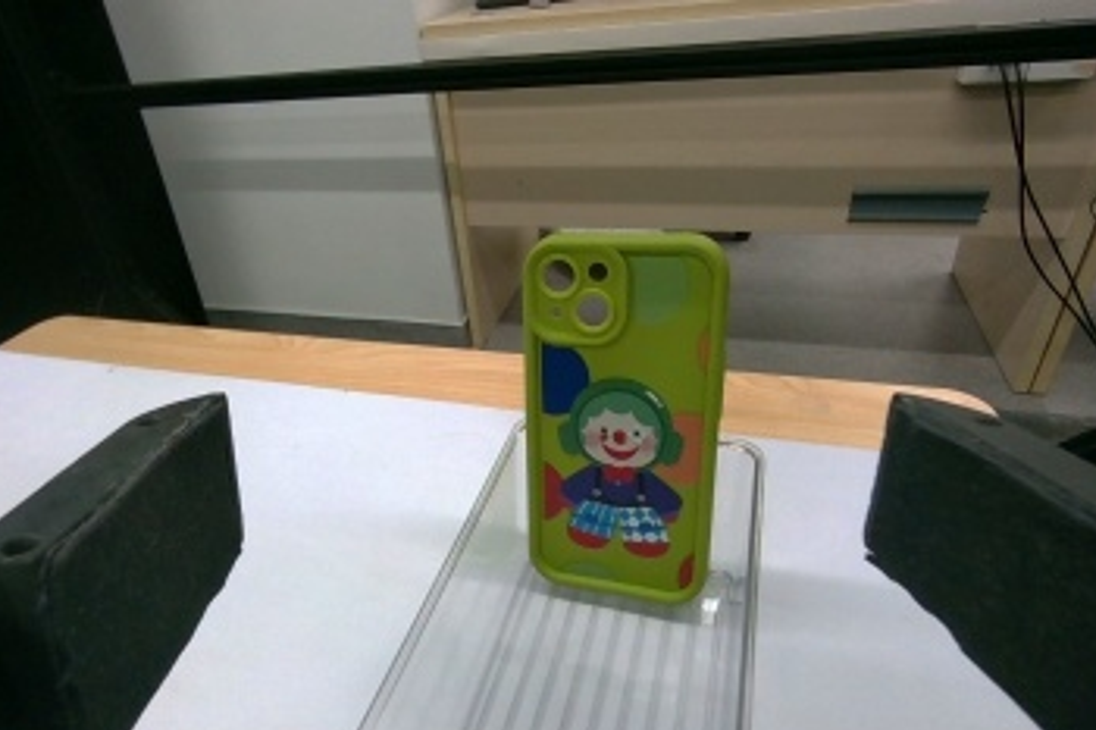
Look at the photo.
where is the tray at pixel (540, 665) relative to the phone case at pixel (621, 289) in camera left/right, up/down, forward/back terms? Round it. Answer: left: 1 inch / down: 6 inches / forward: 1 inch
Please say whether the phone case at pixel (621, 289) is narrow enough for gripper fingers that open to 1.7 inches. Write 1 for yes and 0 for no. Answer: 0
